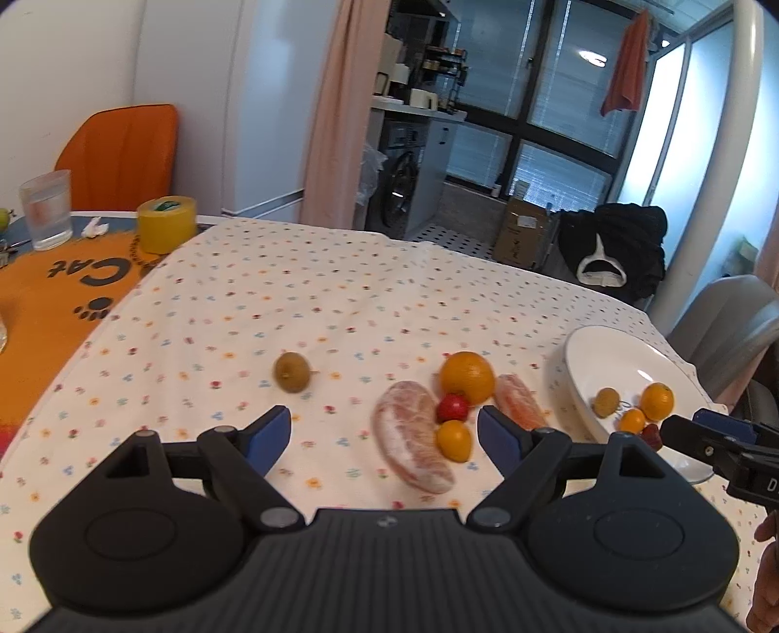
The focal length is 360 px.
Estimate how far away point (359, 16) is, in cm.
83.4
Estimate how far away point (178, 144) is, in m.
0.80
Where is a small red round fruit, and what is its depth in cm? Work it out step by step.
Pixel: (453, 407)
Opposite edges: (437, 408), (469, 406)
Size in the image = √((469 - 437)² + (408 - 406)²) = 32 px
Actual size ≈ 2.3 cm
Distance = focal length × actual size / size in the image = 360 × 2.3 / 32 = 25.9 cm
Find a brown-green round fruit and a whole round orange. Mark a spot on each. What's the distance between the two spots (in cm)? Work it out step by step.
Brown-green round fruit: pixel (290, 368), depth ≈ 24.2 cm
Whole round orange: pixel (466, 374), depth ≈ 25.5 cm
Gap in the image plane ≈ 12.3 cm
Depth gap = 25.5 - 24.2 = 1.3 cm
Distance = √(gap in the image plane² + depth gap²) = √(12.3² + 1.3²) = 12.4 cm
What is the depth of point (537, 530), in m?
0.05
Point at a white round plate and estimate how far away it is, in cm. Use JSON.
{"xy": [602, 357], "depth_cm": 33.4}
